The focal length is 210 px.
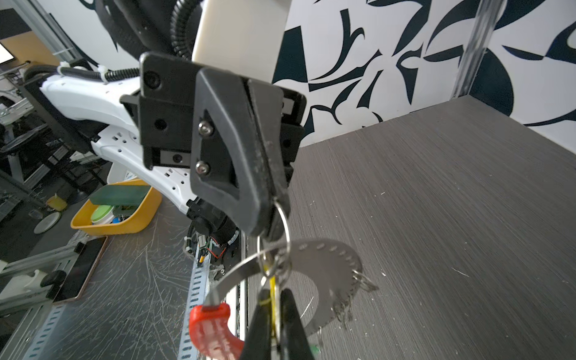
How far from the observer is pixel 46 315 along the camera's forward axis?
17.88 inches

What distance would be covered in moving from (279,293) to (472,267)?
1.384ft

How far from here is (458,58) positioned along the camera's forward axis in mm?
646

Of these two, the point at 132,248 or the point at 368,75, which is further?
the point at 368,75

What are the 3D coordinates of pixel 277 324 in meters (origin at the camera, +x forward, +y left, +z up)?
(0.070, 0.004, -0.046)

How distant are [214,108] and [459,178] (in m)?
0.56

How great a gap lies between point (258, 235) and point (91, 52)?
689mm

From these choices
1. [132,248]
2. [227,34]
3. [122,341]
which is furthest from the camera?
[132,248]

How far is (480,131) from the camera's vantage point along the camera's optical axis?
0.56 metres

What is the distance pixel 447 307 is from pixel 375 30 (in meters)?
0.60

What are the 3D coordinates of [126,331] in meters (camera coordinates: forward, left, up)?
(0.397, 0.331, -0.289)

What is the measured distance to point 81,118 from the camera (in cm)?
30.0

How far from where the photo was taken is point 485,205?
426mm

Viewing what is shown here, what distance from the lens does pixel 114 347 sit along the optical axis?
382mm

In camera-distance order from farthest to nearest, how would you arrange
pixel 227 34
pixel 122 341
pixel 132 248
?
pixel 132 248 → pixel 122 341 → pixel 227 34

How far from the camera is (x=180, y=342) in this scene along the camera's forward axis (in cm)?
36.5

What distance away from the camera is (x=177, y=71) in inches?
3.86

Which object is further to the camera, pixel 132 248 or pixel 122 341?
pixel 132 248

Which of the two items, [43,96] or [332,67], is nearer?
[43,96]

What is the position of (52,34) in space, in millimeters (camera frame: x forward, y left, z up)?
(427, 524, 305)

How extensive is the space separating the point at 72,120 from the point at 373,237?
0.56 metres

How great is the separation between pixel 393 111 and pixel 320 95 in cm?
27.0

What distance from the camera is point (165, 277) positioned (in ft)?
1.50
